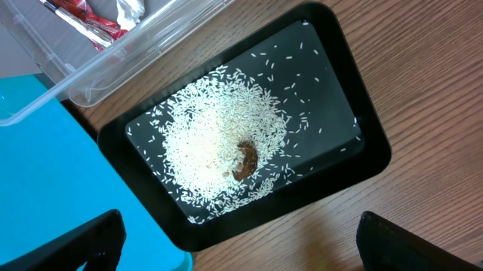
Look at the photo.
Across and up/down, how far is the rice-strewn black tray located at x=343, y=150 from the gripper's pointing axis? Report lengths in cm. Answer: 12.2 to the right; 6.7 down
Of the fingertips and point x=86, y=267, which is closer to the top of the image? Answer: the fingertips
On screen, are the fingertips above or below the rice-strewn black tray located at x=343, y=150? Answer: below
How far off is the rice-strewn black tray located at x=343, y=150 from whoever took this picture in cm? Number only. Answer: 29.1
